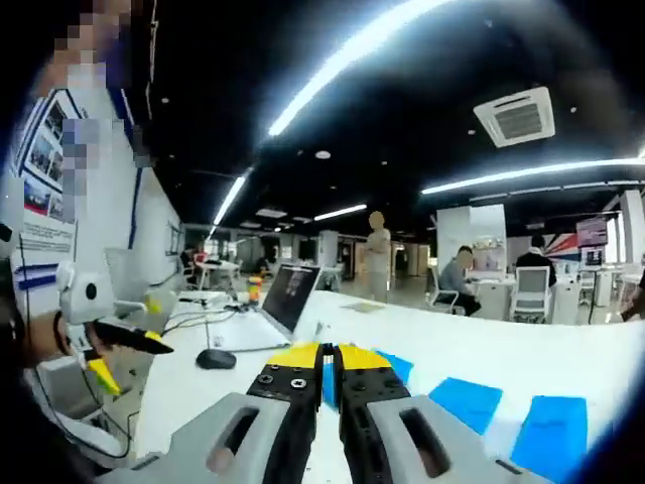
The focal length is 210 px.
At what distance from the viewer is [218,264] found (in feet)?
16.284

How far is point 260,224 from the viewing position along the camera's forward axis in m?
5.391

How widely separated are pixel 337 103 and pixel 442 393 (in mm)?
2496

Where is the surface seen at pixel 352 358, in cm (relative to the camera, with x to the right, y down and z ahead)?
(1.2, 5.6, 9.2)

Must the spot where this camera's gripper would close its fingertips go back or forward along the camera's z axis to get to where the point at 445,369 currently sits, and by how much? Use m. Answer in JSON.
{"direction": "forward", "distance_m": 0.264}

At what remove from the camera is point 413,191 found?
4112mm

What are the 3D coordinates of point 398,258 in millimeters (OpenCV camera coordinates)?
(1711, 362, 4923)

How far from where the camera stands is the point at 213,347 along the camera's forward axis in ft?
1.502

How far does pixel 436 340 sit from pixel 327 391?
456 mm

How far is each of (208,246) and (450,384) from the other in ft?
19.664

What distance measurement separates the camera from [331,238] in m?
5.187

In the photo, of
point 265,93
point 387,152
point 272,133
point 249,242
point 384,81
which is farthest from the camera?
point 249,242

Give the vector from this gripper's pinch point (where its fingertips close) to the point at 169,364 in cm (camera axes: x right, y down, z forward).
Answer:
(-36.6, 21.8, 19.6)

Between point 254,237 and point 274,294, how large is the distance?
4.825 m

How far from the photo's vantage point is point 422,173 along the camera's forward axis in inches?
131.32

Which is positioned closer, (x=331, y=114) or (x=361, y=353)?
(x=361, y=353)

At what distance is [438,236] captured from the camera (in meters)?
4.809

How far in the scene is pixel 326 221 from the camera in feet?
17.199

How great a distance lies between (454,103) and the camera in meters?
1.570

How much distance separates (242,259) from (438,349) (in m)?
5.355

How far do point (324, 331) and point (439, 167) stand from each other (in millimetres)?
3353

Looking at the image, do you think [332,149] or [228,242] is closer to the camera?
[332,149]

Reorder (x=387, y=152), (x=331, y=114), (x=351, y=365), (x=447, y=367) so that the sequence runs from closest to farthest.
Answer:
(x=351, y=365), (x=447, y=367), (x=331, y=114), (x=387, y=152)

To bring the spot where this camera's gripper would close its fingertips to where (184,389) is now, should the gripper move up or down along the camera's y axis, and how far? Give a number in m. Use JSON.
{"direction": "down", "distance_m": 0.216}

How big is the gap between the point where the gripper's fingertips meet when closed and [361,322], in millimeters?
800

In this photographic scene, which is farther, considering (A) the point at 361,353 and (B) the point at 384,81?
(B) the point at 384,81

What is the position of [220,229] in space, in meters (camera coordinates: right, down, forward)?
(-2.974, -0.393, 5.400)
